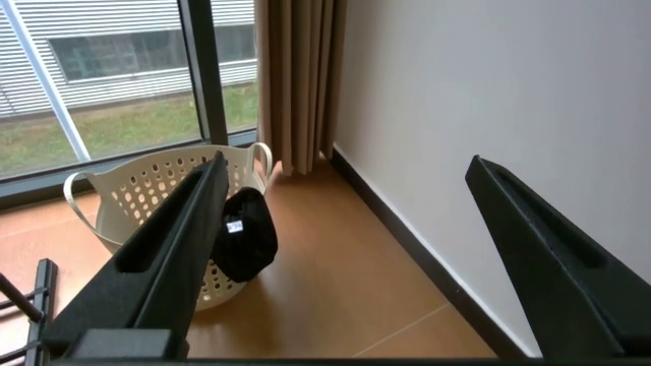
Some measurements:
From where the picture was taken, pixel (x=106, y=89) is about 117.3 cm away.
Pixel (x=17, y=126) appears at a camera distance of 107.7 cm.
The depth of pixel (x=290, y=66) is 115.6 cm.
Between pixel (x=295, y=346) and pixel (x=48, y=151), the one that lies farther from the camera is pixel (x=48, y=151).
